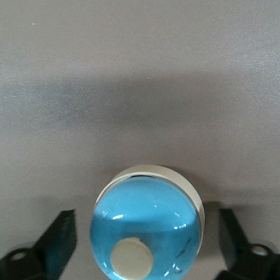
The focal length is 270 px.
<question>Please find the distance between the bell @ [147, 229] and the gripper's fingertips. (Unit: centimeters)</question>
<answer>It measures 4 cm.</answer>
